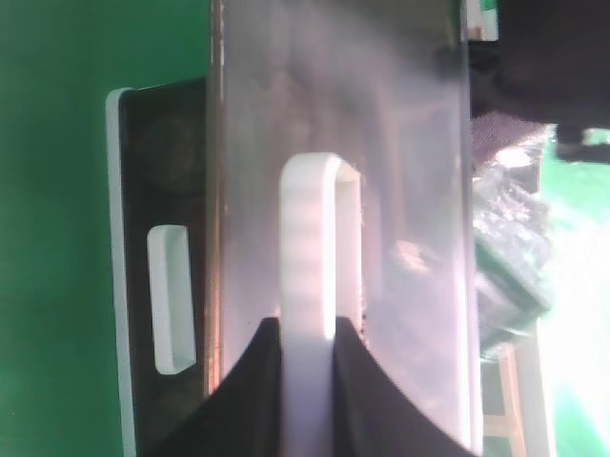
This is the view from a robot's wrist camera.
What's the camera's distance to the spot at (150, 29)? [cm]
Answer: 44.4 cm
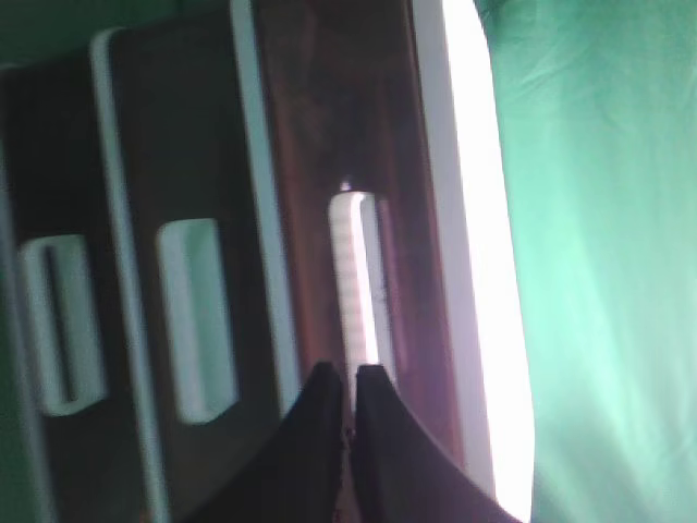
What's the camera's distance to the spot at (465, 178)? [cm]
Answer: 24.2 cm
